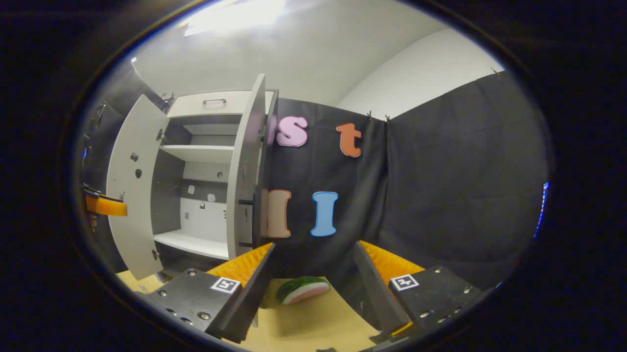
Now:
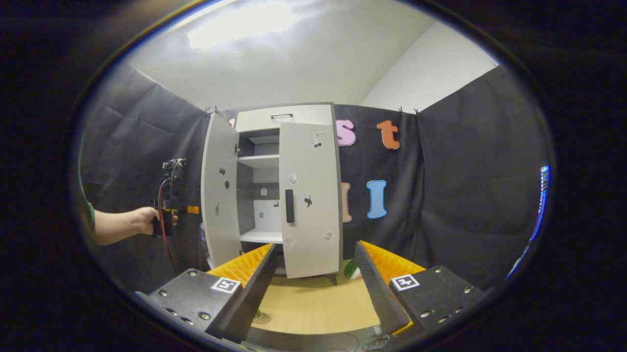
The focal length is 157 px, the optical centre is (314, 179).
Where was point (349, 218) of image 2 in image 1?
[286, 233]
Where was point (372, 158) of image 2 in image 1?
[323, 164]
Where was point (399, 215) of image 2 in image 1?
[352, 235]
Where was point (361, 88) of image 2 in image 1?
[335, 94]
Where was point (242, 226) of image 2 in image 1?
[163, 224]
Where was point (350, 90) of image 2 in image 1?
[323, 95]
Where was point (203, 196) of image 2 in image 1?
[108, 182]
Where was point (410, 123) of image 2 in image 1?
[378, 130]
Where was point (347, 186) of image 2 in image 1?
[286, 194]
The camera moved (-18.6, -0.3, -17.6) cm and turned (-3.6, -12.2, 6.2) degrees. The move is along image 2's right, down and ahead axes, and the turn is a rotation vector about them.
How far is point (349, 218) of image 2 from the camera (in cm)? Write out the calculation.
Same point in image 1: (286, 233)
Lens distortion: too large to triangulate
Depth by eye ≈ 106.7 cm
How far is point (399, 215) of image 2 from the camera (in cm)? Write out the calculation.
Same point in image 1: (352, 235)
Lens distortion: too large to triangulate
Depth by eye ≈ 107.5 cm
